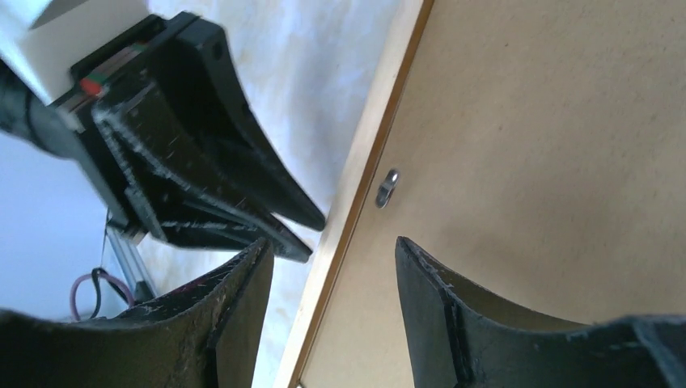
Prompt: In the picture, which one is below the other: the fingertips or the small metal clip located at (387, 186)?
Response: The fingertips.

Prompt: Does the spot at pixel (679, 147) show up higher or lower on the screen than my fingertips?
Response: Higher.

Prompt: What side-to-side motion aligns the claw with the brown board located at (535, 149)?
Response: Right: 8.6 centimeters.

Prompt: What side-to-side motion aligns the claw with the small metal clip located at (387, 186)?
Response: Right: 2.8 centimeters.

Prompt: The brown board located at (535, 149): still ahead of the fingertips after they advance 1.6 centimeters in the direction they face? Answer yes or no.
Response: Yes.

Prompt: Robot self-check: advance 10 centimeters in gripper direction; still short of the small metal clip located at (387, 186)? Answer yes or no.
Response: No.

